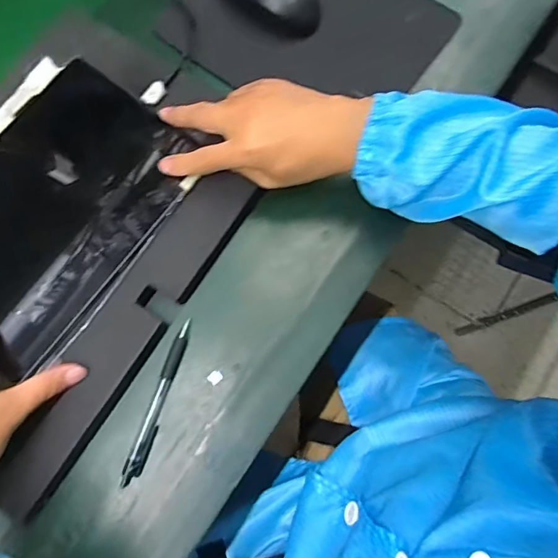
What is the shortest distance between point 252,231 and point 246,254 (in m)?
0.02

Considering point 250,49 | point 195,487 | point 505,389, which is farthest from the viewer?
point 505,389

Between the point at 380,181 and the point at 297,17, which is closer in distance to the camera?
the point at 380,181

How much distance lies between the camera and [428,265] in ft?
3.45

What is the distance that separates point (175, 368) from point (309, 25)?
35.8 cm

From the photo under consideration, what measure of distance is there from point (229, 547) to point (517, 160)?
0.49 meters

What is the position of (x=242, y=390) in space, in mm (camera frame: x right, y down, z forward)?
(-31, 95, 409)

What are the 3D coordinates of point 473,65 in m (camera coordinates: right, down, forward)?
(0.209, -0.230, 0.514)

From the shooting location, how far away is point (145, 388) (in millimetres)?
405

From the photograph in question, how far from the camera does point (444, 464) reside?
0.41m

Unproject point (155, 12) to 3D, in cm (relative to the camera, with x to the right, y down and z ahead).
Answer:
(-12.6, -27.3, 48.2)

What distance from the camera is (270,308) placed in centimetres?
42.8

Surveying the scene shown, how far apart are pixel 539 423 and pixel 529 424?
0.036 feet

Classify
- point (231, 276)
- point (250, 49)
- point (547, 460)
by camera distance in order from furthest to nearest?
point (250, 49), point (231, 276), point (547, 460)

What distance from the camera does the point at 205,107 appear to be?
398 mm

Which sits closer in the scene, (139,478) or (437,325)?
(139,478)

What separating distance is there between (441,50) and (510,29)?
0.276 ft

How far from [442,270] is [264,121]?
0.78m

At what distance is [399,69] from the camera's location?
1.775 ft

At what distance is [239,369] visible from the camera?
0.41 m

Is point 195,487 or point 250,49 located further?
point 250,49

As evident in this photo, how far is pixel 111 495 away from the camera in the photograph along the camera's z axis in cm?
39.0

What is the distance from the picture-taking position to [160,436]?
1.310ft
